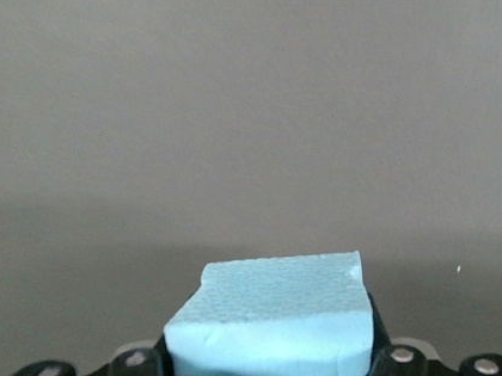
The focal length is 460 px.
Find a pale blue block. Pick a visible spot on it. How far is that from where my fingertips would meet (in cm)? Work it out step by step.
Where the fingertips would meet: pixel (283, 336), depth ≈ 16.4 cm
Pale blue block: pixel (269, 344), depth ≈ 11.8 cm
Forward = object depth − fingertip depth = 11.8 − 16.4 = -4.6 cm
Right of the fingertips ≈ -0.1 cm
Down from the fingertips ≈ -1.6 cm
Straight-line distance = √(forward² + right² + down²) = √((-4.6)² + (-0.1)² + (-1.6)²) = 4.9 cm
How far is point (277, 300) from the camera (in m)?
0.128
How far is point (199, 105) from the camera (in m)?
0.289
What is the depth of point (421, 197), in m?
0.296
